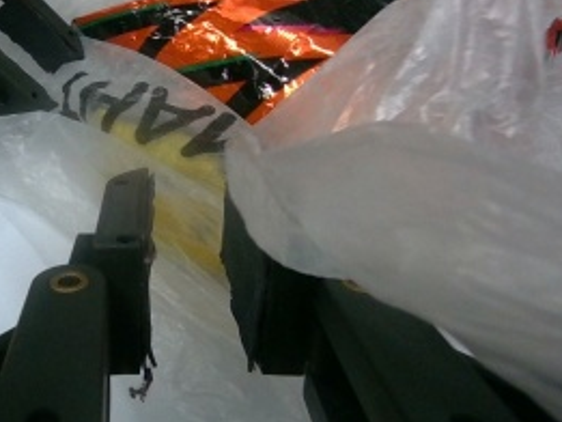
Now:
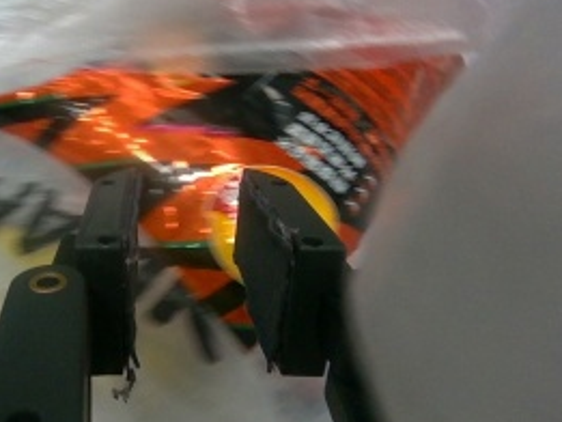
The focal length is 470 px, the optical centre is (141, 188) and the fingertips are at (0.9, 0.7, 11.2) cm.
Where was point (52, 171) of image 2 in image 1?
[159, 73]
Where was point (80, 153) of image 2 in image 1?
[183, 57]
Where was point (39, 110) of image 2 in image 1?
[142, 20]
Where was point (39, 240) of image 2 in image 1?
[155, 130]
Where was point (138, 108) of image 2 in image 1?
[240, 13]
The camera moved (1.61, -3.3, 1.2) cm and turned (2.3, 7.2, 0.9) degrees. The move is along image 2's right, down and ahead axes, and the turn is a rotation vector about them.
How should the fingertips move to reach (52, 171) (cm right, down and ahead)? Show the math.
In image 1: (159, 73)
Lens distortion: small
Corrected for the turn = (159, 73) rotated by (-2.3, -7.2, -0.9) degrees = (98, 93)
Disparity in y = 93 - 171 = -78 px
Pixels from centre = 93 - 188 = -95 px
Depth = (focal length * move down - pixels from centre * move ahead) / disparity = (470 * (-3.3) - (-95) * 1.2) / (-78) = (-1551 - (-114)) / (-78) = -1437 / (-78) = 18.4 cm
Right of the camera = (x - centre x) * depth / focal length = (52 - 141) * 18.4 / 470 = -3.5 cm
Down from the camera = (y - centre y) * depth / focal length = (171 - 188) * 18.4 / 470 = -0.7 cm
Offset = (right, down, depth) - fingertips = (-3.5, -0.7, 18.4) - (0.9, 0.7, 11.2) = (-4.4, -1.4, 7.2) cm
If I closed now, would that point be between the fingertips? no
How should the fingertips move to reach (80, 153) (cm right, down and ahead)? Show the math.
In image 1: (183, 57)
Lens distortion: small
Corrected for the turn = (183, 57) rotated by (-2.3, -7.2, -0.9) degrees = (122, 77)
Disparity in y = 77 - 153 = -76 px
Pixels from centre = 77 - 188 = -111 px
Depth = (focal length * move down - pixels from centre * move ahead) / disparity = (470 * (-3.3) - (-111) * 1.2) / (-76) = (-1551 - (-133.2)) / (-76) = -1417.8 / (-76) = 18.7 cm
Right of the camera = (x - centre x) * depth / focal length = (80 - 141) * 18.7 / 470 = -2.4 cm
Down from the camera = (y - centre y) * depth / focal length = (153 - 188) * 18.7 / 470 = -1.4 cm
Offset = (right, down, depth) - fingertips = (-2.4, -1.4, 18.7) - (0.9, 0.7, 11.2) = (-3.3, -2.1, 7.5) cm
If I closed now, would that point be between the fingertips? no
